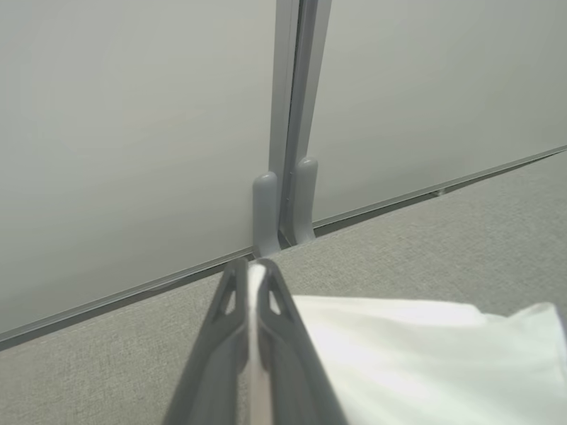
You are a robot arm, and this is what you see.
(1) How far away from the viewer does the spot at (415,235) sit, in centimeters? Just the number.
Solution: 27.0
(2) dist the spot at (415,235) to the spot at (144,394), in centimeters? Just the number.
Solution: 21.4
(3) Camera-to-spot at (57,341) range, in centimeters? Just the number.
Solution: 18.5
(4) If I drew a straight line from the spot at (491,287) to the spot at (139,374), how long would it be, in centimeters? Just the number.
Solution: 22.6
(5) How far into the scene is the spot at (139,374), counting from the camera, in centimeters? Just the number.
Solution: 17.3
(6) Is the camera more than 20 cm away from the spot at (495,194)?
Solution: yep
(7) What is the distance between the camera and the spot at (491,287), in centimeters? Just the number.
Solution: 23.5
